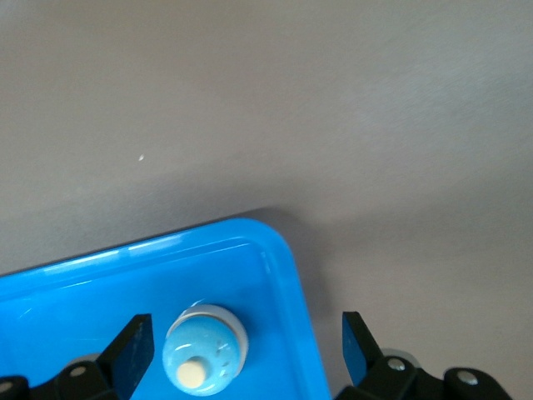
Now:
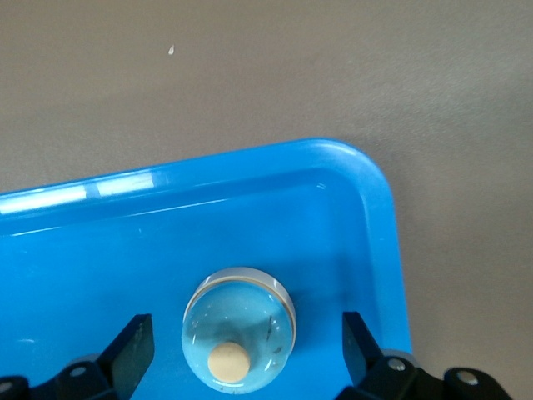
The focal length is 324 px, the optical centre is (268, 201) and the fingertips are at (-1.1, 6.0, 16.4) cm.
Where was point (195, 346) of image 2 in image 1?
[170, 362]
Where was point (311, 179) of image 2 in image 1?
[243, 243]
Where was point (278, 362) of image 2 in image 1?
[227, 372]
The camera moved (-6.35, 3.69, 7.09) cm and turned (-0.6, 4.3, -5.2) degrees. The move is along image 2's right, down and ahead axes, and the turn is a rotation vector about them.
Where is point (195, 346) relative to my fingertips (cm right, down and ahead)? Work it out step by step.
Match in image 1: (170, 362)
Lens distortion: small
Corrected for the turn = (170, 362) rotated by (0.6, -4.3, 5.2) degrees = (129, 351)
Disparity in x = 129 − 195 = -66 px
Pixels from centre = 129 − 268 = -139 px
Depth = (focal length × move right − pixels from centre × move ahead) / disparity = (324 × (-6.35) − (-139) × 7.09) / (-66) = (-2057.4 − (-985.51)) / (-66) = -1071.89 / (-66) = 16.2 cm
Right of the camera = (x − centre x) × depth / focal length = (195 − 268) × 16.2 / 324 = -3.6 cm
Down from the camera = (y − centre y) × depth / focal length = (346 − 201) × 16.2 / 324 = 7.2 cm
From the fingertips = (right, down, depth) − fingertips = (-3.6, 7.2, 16.2) − (-1.1, 6.0, 16.4) = (-2.5, 1.2, -0.2) cm
Would closing now pinch that exact spot? maybe
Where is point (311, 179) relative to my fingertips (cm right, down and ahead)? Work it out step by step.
Match in image 1: (243, 243)
Lens distortion: small
Corrected for the turn = (243, 243) rotated by (0.6, -4.3, 5.2) degrees = (215, 236)
Disparity in x = 215 − 311 = -96 px
Pixels from centre = 215 − 268 = -53 px
Depth = (focal length × move right − pixels from centre × move ahead) / disparity = (324 × (-6.35) − (-53) × 7.09) / (-96) = (-2057.4 − (-375.77)) / (-96) = -1681.63 / (-96) = 17.5 cm
Right of the camera = (x − centre x) × depth / focal length = (311 − 268) × 17.5 / 324 = 2.3 cm
Down from the camera = (y − centre y) × depth / focal length = (179 − 201) × 17.5 / 324 = -1.2 cm
From the fingertips = (right, down, depth) − fingertips = (2.3, -1.2, 17.5) − (-1.1, 6.0, 16.4) = (3.4, -7.2, 1.1) cm
Would closing now pinch that exact spot? no
